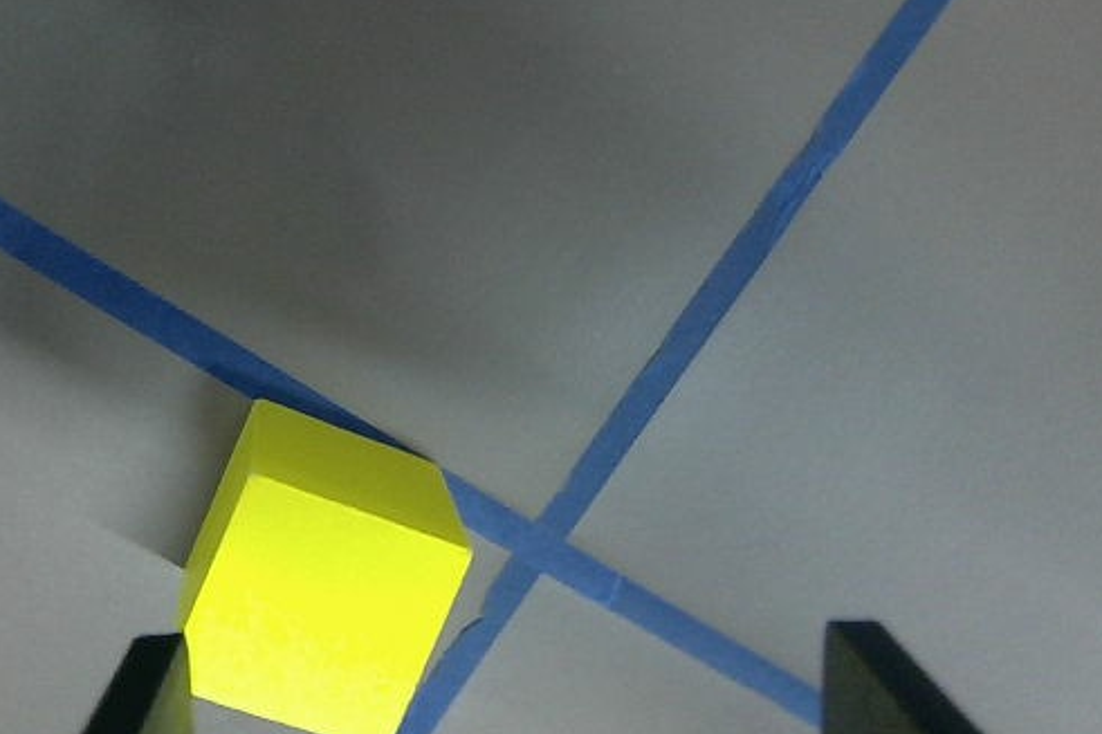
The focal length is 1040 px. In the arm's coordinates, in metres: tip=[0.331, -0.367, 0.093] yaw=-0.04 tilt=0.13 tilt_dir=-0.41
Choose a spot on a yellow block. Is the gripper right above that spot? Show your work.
Yellow block: pixel (331, 555)
Going straight down, the gripper lands at: (446, 505)
Gap right in the picture: about -0.025 m
Gap up in the picture: about -0.004 m
Picture right, in the arm's axes = (cos(yaw), sin(yaw)) = (cos(-0.04), sin(-0.04)) = (0.999, -0.040)
Picture up, in the arm's axes = (-sin(yaw), cos(yaw)) = (0.040, 0.999)
Move = gap right * picture right + gap up * picture up = -0.025 * (0.999, -0.040) + (-0.004) * (0.040, 0.999) = (-0.025, -0.003) m
New position = tip + move = (0.331, -0.367) + (-0.025, -0.003) = (0.306, -0.370) m
Length of the move = sqrt((-0.025)^2 + (-0.003)^2) = 0.025 m
Lined up (within 0.02 m)? 0.025 >= 0.02, so no
